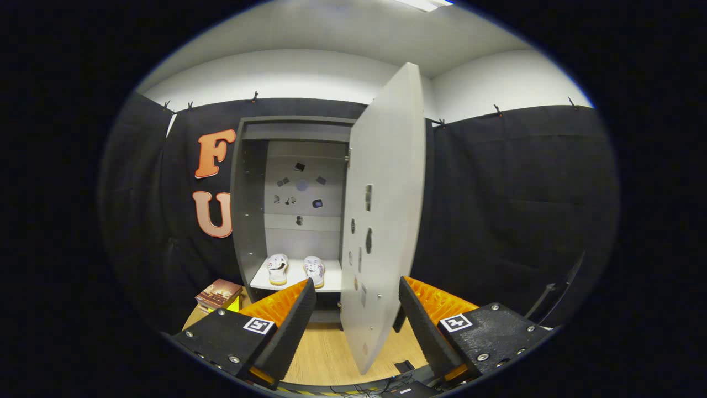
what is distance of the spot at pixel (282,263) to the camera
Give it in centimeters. 56.9 centimeters.
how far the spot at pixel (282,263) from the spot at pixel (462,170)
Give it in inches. 41.0 inches.
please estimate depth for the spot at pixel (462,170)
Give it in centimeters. 91.1 centimeters.
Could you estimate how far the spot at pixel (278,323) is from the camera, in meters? 0.077 meters.
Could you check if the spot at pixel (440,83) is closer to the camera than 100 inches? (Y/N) Y.
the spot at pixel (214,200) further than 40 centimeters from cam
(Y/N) Y.
